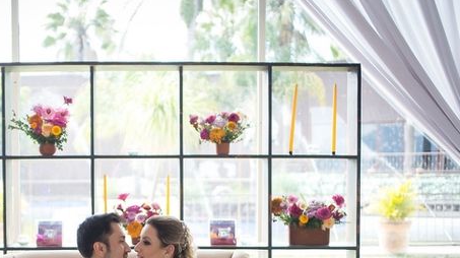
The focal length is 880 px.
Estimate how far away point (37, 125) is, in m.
4.50
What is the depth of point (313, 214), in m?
4.49
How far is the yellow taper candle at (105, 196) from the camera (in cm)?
451.2
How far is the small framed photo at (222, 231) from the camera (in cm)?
464.1
